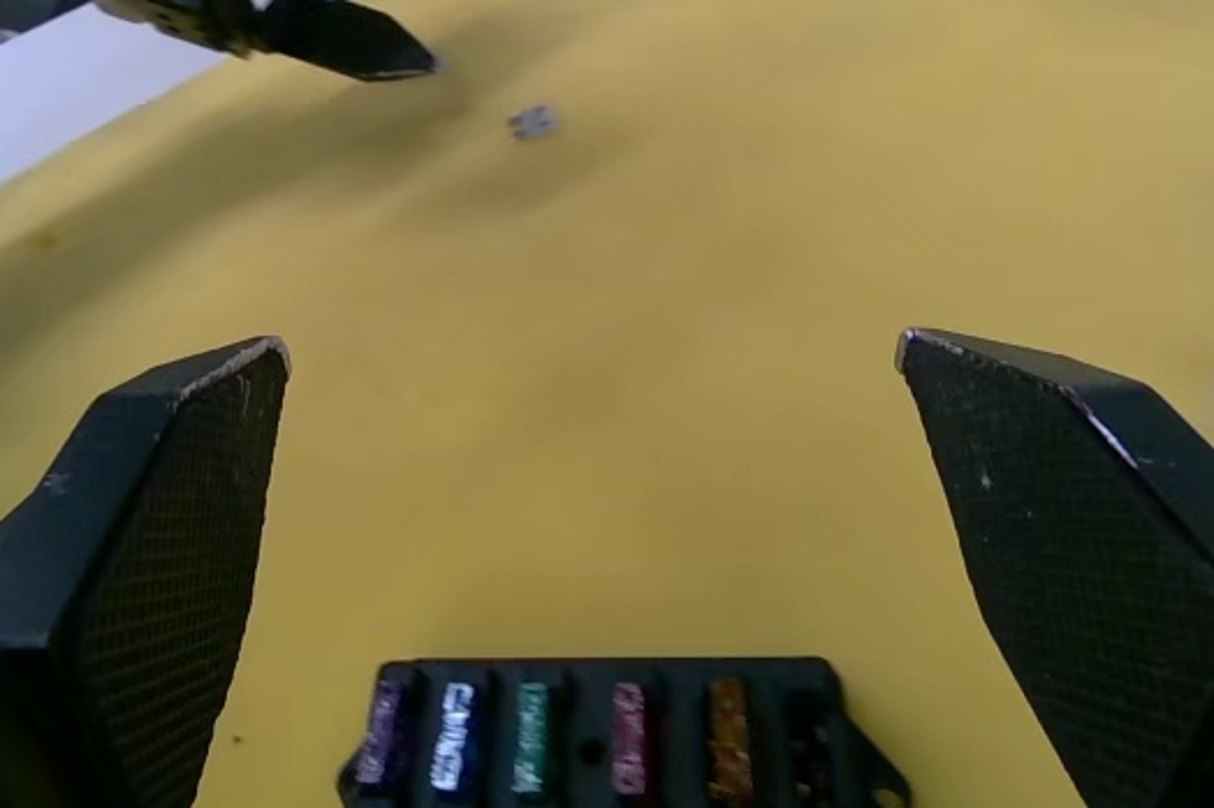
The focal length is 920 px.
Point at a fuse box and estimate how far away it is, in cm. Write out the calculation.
Pixel: (622, 753)
Edges: (357, 751), (876, 751)
Span in pixels = 876 - 357 = 519 px
Real span: about 9.7 cm
Depth = focal length * real span / span in pixels = 920 * 9.7 / 519 = 17.2 cm
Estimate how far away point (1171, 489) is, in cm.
6.4
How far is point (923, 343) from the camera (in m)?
0.100
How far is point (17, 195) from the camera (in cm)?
40.3
